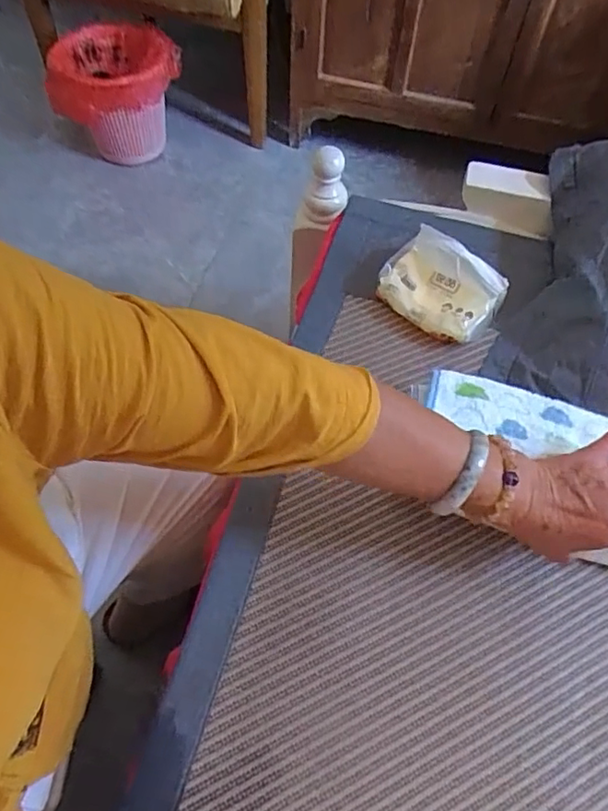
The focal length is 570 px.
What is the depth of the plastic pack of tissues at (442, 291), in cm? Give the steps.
Endpoints: (391, 256), (491, 323)
True size ≈ 13.5 cm
Apparent size = √((491 - 391)² + (323 - 256)²) = 120 px
Depth = focal length × true size / apparent size = 570 × 13.5 / 120 = 64.1 cm
